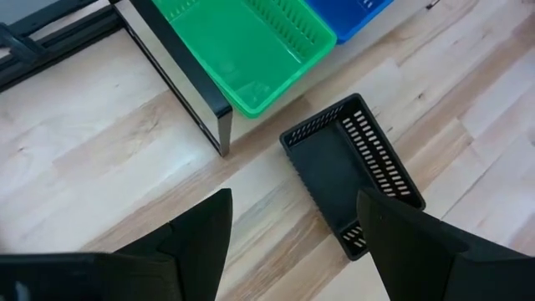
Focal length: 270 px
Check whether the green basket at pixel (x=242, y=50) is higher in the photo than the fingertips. yes
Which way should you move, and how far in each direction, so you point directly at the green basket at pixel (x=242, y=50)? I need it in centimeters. left: 4.1 cm, up: 6.0 cm
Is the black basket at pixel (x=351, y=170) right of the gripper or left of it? right
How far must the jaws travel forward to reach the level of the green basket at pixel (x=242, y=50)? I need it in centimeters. 21.8 cm
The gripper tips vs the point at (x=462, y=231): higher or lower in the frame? higher
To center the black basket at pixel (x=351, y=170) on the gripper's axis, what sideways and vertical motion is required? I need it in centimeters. right: 9.7 cm, down: 8.9 cm
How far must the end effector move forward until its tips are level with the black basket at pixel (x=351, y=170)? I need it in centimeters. 23.4 cm
